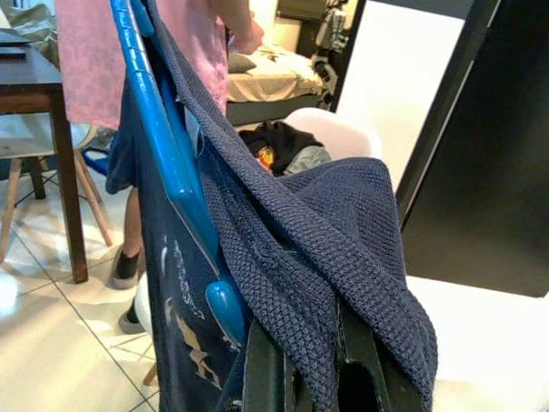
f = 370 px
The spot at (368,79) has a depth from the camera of 117.7 cm.
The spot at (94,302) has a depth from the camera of 111.0 cm.
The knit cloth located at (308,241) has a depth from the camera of 7.5 cm.
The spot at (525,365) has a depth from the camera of 102.0 cm.
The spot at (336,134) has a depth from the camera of 84.2 cm.
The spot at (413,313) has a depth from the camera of 7.3 cm.
